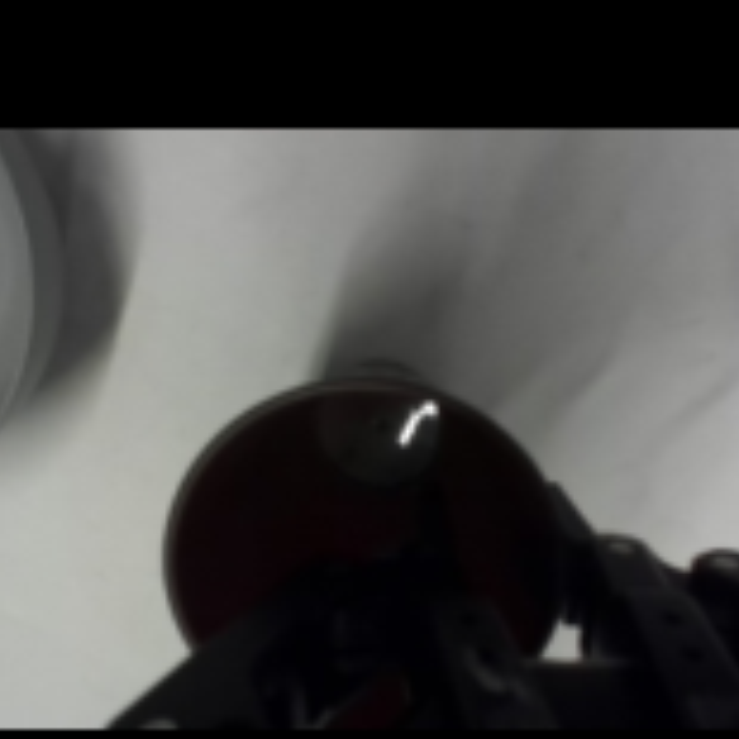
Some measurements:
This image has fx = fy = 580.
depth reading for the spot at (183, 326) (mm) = 248
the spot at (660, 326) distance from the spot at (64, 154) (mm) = 250
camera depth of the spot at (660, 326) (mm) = 244
